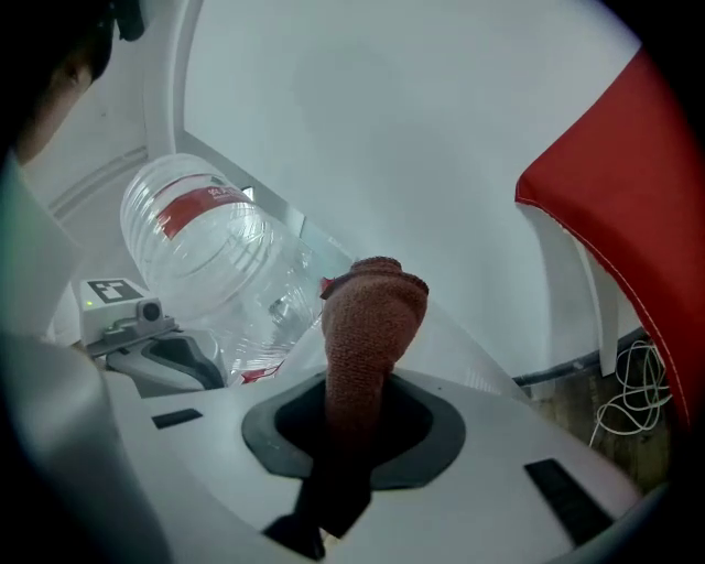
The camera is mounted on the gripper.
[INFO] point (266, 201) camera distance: 264cm
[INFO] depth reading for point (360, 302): 8cm
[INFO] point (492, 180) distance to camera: 22cm
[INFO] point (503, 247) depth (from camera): 28cm
